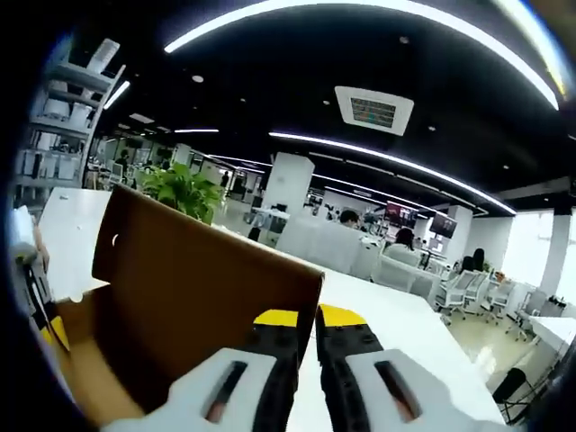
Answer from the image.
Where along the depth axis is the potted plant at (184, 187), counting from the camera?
58.6 centimeters.
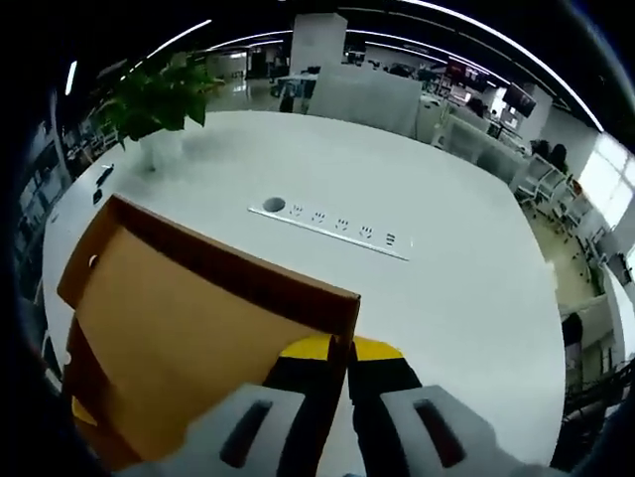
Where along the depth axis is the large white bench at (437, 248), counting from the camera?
34.2 centimeters.
